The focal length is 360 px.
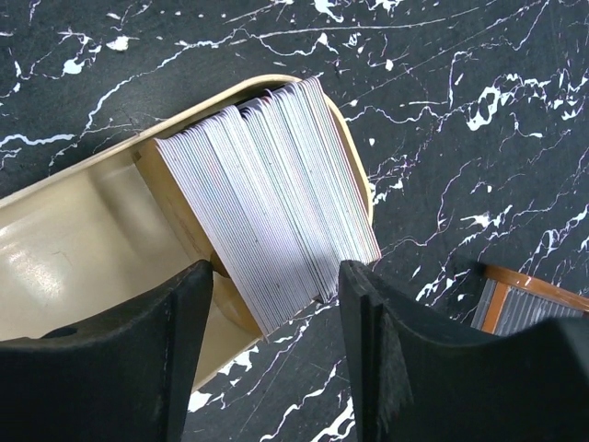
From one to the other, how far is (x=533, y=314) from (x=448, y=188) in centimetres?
17.1

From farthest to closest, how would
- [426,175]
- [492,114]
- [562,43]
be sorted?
[562,43], [492,114], [426,175]

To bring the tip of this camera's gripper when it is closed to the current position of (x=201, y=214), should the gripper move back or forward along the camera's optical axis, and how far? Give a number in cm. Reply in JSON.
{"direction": "back", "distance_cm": 2.3}

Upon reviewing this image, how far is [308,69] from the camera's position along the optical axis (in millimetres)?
200

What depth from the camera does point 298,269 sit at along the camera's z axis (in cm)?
14.8

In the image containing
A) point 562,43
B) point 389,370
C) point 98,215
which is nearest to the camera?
point 389,370

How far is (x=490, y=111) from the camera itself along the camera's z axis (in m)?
0.275

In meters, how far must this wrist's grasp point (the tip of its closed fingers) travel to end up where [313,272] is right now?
0.016

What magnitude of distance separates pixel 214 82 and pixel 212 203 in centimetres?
8.2

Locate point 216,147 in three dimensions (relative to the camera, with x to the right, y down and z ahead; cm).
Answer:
(-2.7, -2.7, 12.5)

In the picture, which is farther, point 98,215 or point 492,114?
point 492,114

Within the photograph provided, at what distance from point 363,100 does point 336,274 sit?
0.119 m

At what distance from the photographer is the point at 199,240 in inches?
5.73

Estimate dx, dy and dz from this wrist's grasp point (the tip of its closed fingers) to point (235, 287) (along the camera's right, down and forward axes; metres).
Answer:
(-0.015, 0.007, -0.011)

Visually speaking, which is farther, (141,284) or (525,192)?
(525,192)

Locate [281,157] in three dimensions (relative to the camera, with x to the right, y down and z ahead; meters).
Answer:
(-0.005, -0.025, 0.136)

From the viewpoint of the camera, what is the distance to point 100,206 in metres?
0.164

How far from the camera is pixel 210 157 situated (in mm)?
125

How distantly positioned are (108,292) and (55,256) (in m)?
0.028

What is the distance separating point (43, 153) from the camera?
15.1cm

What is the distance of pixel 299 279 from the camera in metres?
0.149

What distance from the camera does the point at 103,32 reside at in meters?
0.154

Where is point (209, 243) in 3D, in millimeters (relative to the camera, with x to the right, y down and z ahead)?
(-31, 7, 132)

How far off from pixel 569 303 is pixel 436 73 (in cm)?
21.5

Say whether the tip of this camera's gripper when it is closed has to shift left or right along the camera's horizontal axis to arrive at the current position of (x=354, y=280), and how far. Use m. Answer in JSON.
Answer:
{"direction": "right", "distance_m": 0.027}

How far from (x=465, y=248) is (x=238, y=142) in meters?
0.226

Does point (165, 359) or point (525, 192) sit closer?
point (165, 359)
